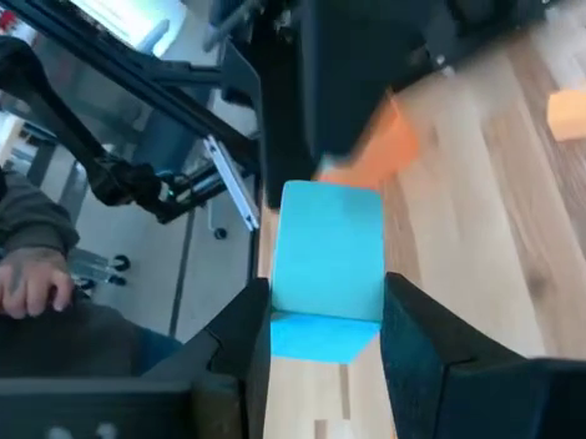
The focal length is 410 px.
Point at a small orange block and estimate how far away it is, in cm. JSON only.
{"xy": [571, 104], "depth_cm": 33.3}
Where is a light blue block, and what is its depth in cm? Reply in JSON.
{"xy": [318, 338], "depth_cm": 11.4}
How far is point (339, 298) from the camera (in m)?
0.10
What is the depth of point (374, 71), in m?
0.10
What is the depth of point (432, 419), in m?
0.07
